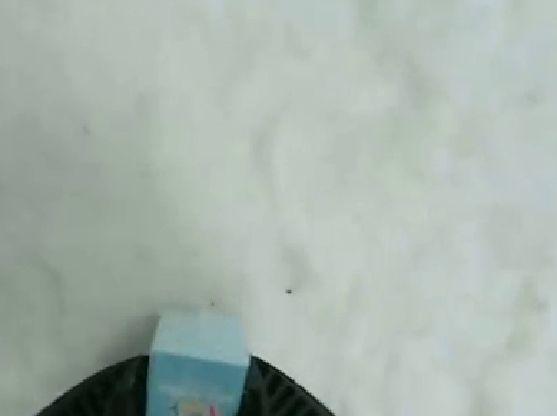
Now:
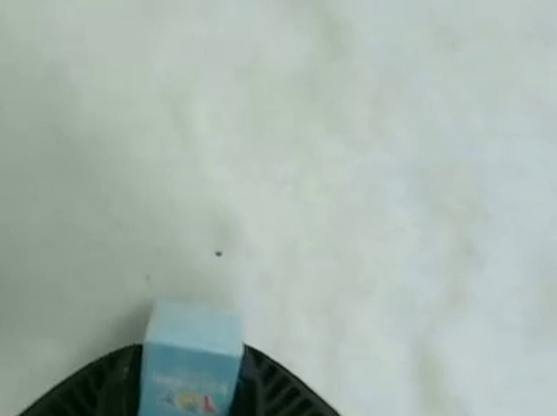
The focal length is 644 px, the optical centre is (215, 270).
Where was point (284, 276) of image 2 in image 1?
[347, 312]
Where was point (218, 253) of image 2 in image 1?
[288, 291]
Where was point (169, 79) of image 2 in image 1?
[253, 120]
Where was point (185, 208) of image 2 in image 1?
[257, 242]
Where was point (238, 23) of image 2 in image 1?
[324, 71]
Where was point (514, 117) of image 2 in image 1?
out of view
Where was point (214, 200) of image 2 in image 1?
[286, 237]
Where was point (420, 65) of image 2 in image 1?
[497, 118]
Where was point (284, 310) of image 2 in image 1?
[344, 345]
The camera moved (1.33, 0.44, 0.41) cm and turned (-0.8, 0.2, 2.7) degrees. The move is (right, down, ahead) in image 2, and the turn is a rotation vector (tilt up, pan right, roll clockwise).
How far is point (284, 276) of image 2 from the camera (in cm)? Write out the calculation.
Match in image 1: (347, 312)
Lens distortion: small
Corrected for the turn = (347, 312) rotated by (0.8, -0.2, -2.7) degrees = (346, 297)
Disparity in x = 346 - 284 = 62 px
Pixels from centre = 346 - 215 = 131 px
Depth = (focal length * move right - pixels from centre * move ahead) / disparity = (644 * 1.33 - 131 * 0.41) / 62 = (856.52 - 53.71) / 62 = 802.81 / 62 = 12.9 cm
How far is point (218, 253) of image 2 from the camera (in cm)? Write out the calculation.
Match in image 1: (288, 291)
Lens distortion: small
Corrected for the turn = (288, 291) rotated by (0.8, -0.2, -2.7) degrees = (286, 279)
Disparity in x = 286 - 218 = 68 px
Pixels from centre = 286 - 215 = 71 px
Depth = (focal length * move right - pixels from centre * move ahead) / disparity = (644 * 1.33 - 71 * 0.41) / 68 = (856.52 - 29.11) / 68 = 827.41 / 68 = 12.2 cm
